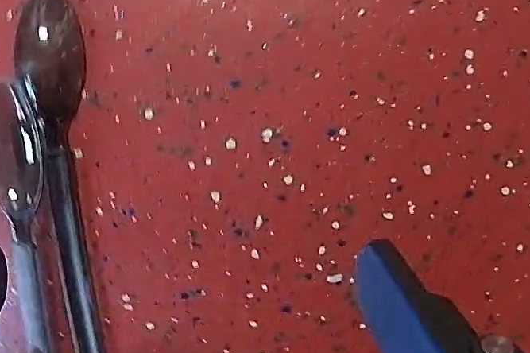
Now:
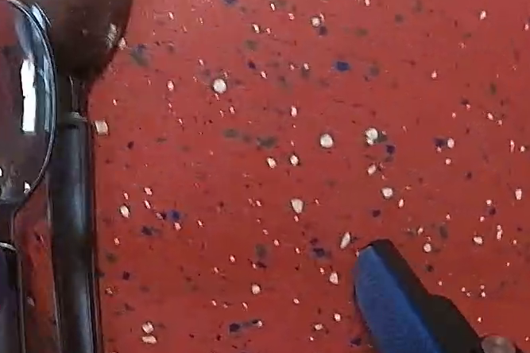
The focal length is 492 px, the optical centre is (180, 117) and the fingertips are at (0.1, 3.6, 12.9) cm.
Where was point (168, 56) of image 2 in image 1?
[114, 98]
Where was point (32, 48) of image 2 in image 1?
[23, 108]
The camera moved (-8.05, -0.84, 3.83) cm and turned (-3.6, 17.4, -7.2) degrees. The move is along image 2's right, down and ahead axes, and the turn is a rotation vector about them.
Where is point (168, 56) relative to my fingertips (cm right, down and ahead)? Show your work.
Match in image 1: (114, 98)
Lens distortion: small
Without the rotation = (114, 98) rotated by (3.6, -17.4, 7.2) degrees = (-45, 45)
Parallax in x = -45 - 168 = -213 px
Pixels from centre = -45 - 180 = -225 px
Depth = (focal length * move right - pixels from centre * move ahead) / parallax = (492 * (-8.05) - (-225) * 3.83) / (-213) = (-3960.6 - (-861.75)) / (-213) = -3098.85 / (-213) = 14.5 cm
Right of the camera = (x - centre x) * depth / focal length = (168 - 180) * 14.5 / 492 = -0.4 cm
Down from the camera = (y - centre y) * depth / focal length = (56 - 117) * 14.5 / 492 = -1.8 cm
Offset = (right, down, depth) - fingertips = (-0.4, -1.8, 14.5) - (0.1, 3.6, 12.9) = (-0.5, -5.4, 1.6) cm
Between the fingers? no
